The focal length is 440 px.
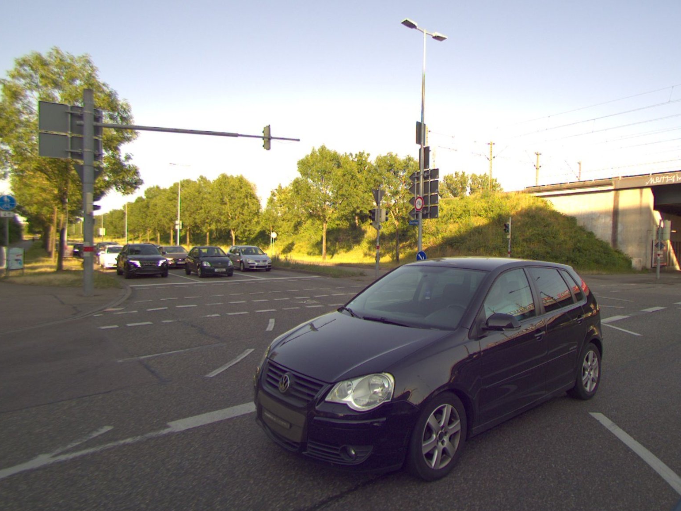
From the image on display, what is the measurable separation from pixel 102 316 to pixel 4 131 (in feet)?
45.0

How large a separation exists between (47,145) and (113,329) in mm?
8242

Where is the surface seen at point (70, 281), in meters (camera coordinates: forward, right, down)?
(17.36, -10.25, 0.95)

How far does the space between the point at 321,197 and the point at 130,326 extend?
1201 inches

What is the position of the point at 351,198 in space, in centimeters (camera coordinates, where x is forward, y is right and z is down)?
(3915, 101, -491)

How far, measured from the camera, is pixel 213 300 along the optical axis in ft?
41.7

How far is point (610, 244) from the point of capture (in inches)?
1255

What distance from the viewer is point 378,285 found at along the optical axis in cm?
438

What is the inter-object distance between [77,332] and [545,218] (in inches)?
1342

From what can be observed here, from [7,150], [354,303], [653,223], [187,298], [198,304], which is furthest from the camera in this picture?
[653,223]

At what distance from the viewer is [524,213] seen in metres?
35.8

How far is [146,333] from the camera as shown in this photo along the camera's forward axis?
8.22 metres

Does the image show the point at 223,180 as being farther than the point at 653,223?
Yes

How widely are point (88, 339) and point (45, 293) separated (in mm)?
8233

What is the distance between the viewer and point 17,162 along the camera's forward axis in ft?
62.5

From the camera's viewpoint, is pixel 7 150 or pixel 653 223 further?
pixel 653 223

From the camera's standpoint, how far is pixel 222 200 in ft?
210

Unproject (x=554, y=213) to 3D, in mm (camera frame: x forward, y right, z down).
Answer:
(36127, 18119, -3435)

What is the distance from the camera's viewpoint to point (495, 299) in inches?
164

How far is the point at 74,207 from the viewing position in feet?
141

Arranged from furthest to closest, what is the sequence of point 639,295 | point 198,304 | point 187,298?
point 639,295 > point 187,298 > point 198,304

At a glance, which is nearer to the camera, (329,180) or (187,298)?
(187,298)

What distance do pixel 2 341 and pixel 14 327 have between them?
4.86 feet
